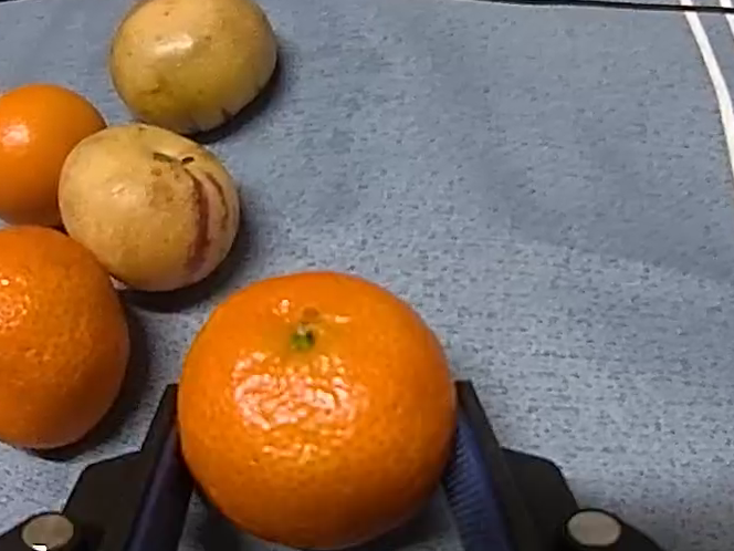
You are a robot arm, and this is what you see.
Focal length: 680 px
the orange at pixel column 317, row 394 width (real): 4.2 cm
